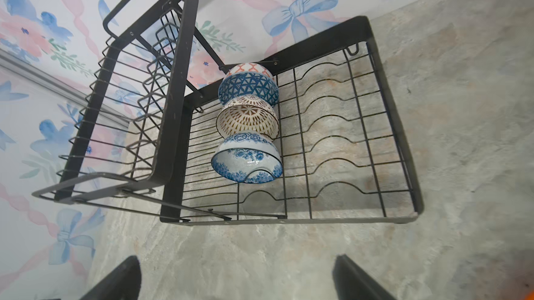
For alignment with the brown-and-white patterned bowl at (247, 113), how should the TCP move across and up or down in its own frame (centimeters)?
2.4 cm to the right and 2.9 cm down
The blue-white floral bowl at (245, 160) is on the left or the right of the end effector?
right
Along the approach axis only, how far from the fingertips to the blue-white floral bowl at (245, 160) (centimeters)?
27.7 cm
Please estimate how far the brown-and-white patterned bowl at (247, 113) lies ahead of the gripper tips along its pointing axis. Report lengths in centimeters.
32.1 cm
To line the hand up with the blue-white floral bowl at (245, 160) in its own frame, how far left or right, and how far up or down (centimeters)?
2.0 cm to the right and 10.1 cm down
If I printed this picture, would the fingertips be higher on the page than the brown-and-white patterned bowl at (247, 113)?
no
